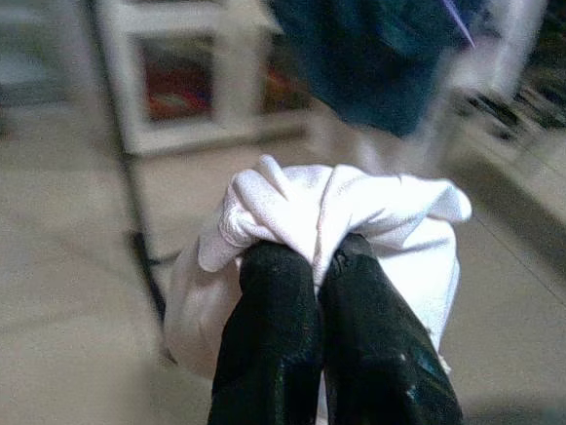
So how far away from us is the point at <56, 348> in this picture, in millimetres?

About 812 mm

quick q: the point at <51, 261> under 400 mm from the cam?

No

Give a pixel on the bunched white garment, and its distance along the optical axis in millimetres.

<362, 212>, 92 mm

